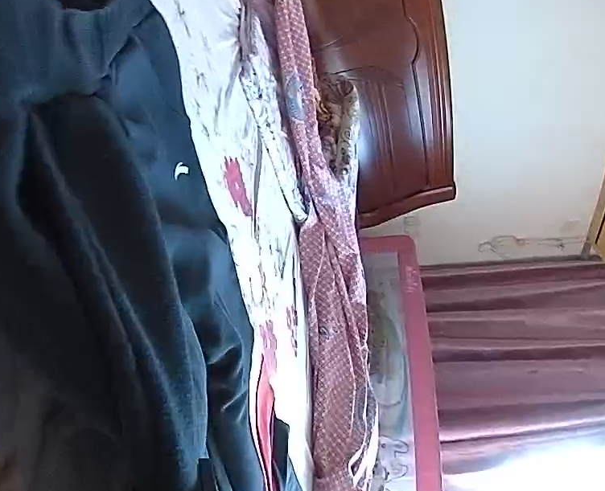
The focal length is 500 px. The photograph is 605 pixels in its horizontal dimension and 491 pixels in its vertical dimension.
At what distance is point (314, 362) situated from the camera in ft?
3.60

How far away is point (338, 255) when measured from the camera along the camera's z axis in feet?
4.21

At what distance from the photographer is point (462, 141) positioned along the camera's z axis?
2.31 metres

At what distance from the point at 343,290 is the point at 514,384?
1646 mm

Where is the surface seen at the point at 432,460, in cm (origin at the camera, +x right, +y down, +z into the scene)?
(51.3, 74.3, 165.8)

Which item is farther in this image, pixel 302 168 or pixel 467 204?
pixel 467 204

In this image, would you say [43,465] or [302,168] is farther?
[302,168]

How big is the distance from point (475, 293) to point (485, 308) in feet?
0.38

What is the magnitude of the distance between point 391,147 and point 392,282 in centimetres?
60.6

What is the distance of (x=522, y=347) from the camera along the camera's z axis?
254.0cm

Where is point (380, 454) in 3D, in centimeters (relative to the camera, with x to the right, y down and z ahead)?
(32.0, 74.6, 170.8)

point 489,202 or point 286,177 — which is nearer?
point 286,177

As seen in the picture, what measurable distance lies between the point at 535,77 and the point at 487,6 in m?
0.42

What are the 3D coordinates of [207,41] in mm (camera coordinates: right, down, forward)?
(-114, -289, 642)

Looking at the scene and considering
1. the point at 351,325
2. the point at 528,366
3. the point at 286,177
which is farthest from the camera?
the point at 528,366

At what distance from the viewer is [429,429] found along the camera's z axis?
5.723 feet

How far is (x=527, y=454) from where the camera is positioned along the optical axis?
215.6cm

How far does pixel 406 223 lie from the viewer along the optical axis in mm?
2717

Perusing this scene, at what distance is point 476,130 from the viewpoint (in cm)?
225.9

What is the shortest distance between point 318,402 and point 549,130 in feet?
6.38

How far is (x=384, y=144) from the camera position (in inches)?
86.18

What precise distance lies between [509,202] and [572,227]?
0.50 meters

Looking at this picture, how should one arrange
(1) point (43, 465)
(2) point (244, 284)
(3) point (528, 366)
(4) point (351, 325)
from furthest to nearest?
(3) point (528, 366) > (4) point (351, 325) > (2) point (244, 284) > (1) point (43, 465)
